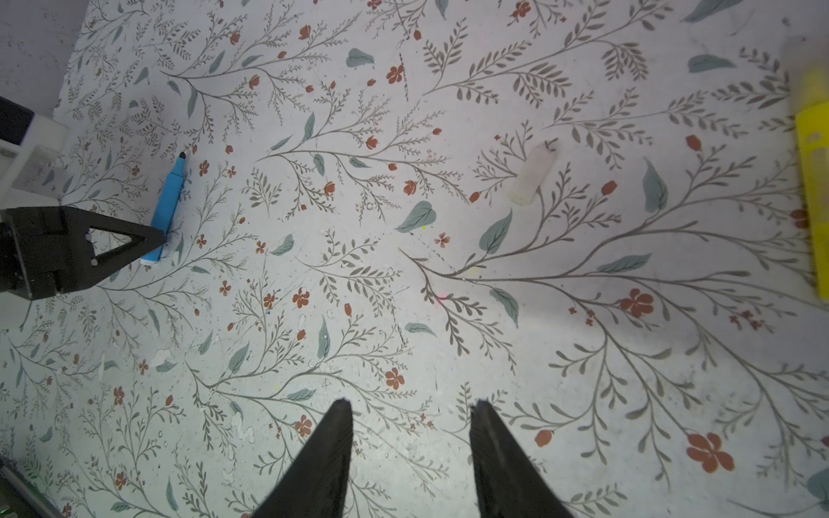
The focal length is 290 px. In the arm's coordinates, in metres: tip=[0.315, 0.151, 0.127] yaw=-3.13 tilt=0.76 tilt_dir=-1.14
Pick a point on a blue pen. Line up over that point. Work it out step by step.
Blue pen: pixel (165, 209)
Where the gripper would land: (468, 364)
Error right in the image ≈ -0.324 m
Error up in the image ≈ 0.140 m
Image right, in the arm's axes = (cos(yaw), sin(yaw)) = (cos(-3.13), sin(-3.13)) = (-1.000, -0.012)
Image up, in the arm's axes = (-sin(yaw), cos(yaw)) = (0.012, -1.000)
Move = error right · image right + error up · image up = -0.324 · (-1.000, -0.012) + 0.140 · (0.012, -1.000) = (0.326, -0.136) m
New position = tip + move = (0.315, 0.151) + (0.326, -0.136) = (0.641, 0.015) m
Length of the move = √(0.326² + (-0.136)²) = 0.353 m
Lined up already (within 0.02 m)? 0.353 ≥ 0.02, so no
